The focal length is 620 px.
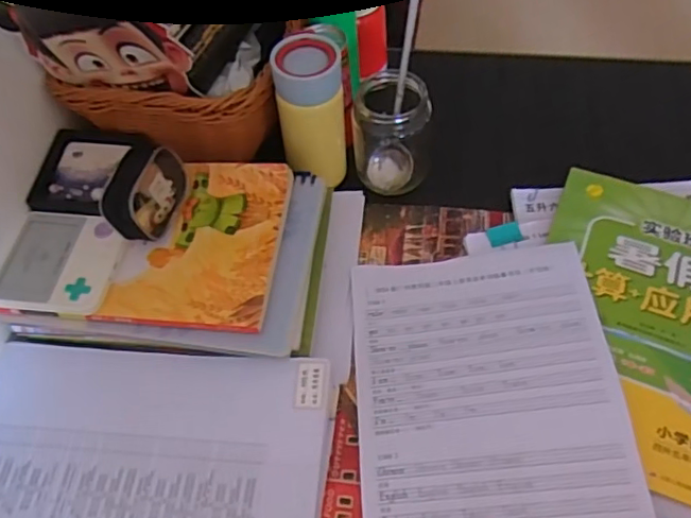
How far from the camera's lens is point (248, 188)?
0.573 m

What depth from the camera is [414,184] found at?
64.6cm

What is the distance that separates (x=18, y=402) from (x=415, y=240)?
39.1cm

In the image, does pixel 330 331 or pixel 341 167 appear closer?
pixel 330 331

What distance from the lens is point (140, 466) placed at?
0.490m

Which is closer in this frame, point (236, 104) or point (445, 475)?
point (445, 475)

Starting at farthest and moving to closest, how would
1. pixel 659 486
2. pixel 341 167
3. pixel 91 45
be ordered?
pixel 341 167 → pixel 91 45 → pixel 659 486

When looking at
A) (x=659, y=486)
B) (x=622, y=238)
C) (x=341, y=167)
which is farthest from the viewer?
(x=341, y=167)

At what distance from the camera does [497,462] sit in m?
0.469

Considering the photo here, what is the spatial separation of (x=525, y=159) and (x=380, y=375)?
30.1cm

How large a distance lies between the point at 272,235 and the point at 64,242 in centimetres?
18.7

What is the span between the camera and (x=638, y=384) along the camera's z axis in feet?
1.616

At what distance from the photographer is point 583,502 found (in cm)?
44.9

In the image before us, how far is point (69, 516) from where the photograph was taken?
0.474 metres

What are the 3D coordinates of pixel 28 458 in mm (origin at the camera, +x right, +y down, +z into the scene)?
(-259, 162, 503)

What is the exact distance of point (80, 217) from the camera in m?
0.567

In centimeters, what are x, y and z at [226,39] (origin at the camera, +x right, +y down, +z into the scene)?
(-11.2, -20.6, 58.0)

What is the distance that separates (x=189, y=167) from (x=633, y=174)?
452 mm

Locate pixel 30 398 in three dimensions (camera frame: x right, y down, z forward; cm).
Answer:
(-27.8, 12.3, 54.4)

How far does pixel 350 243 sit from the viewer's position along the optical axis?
1.985 feet

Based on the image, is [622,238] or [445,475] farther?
[622,238]

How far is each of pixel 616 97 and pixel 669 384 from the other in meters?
0.346

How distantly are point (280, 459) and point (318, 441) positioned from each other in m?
0.033
